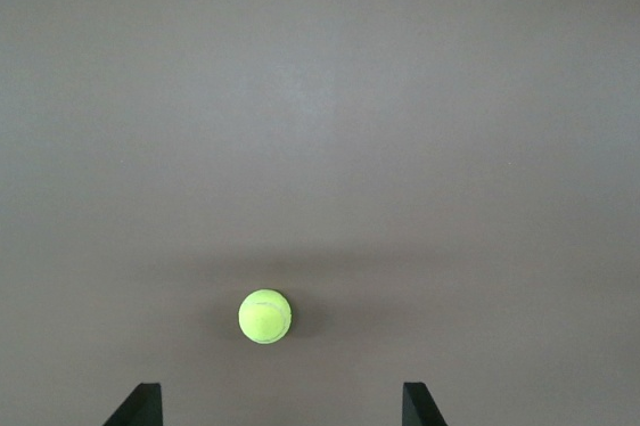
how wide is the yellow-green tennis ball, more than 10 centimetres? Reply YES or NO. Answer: NO
